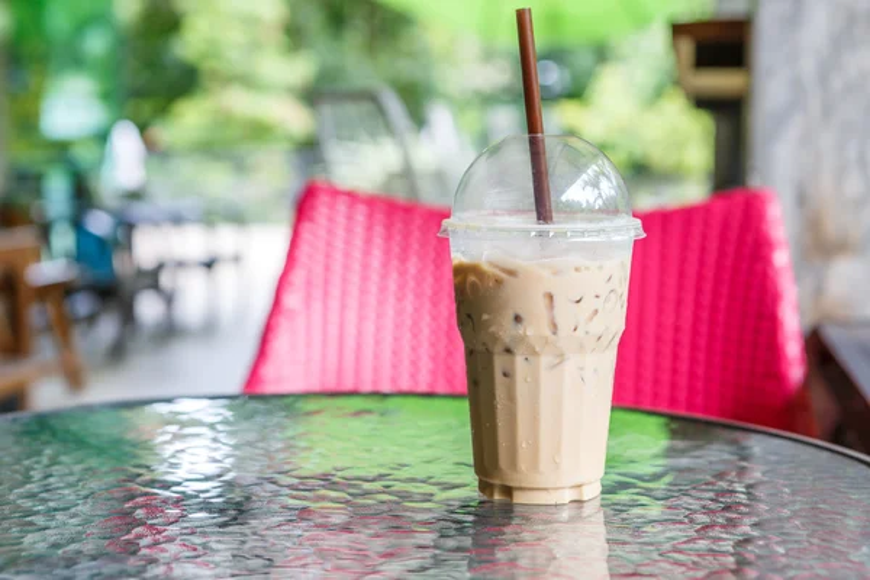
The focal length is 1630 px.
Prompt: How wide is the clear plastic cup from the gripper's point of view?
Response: About 80 mm

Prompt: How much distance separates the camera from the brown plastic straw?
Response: About 797 mm

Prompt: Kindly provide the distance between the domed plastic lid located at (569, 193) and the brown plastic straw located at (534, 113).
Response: About 43 mm

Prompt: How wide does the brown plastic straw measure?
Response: About 6 mm

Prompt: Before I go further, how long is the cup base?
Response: About 59 mm

